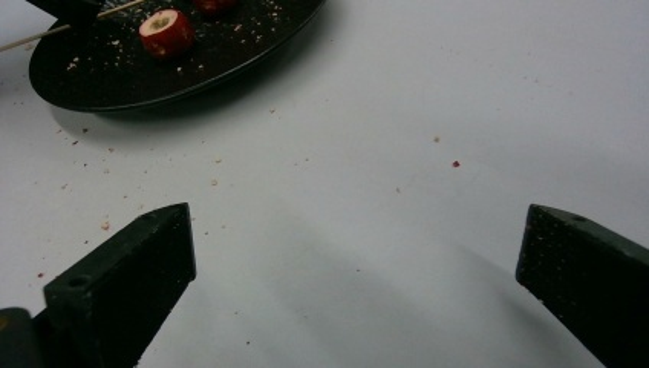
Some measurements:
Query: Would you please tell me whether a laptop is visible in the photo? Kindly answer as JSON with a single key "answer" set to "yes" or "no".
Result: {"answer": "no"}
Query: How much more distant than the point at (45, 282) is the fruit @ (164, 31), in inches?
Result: approx. 2.2 inches
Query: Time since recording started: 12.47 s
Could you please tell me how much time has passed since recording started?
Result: It has been 12.47 s since recording started.
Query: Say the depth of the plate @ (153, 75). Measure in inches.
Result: approx. 7.8 inches
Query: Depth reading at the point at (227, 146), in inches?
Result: approx. 6.6 inches
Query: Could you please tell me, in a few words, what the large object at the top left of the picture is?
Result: A dark plate
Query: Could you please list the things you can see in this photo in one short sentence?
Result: A dark plate with red, fruit-like pieces and a thin stick, scattered crumbs, a pale surface, and two black gripper fingers.
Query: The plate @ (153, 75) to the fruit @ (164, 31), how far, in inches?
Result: approx. 1.1 inches
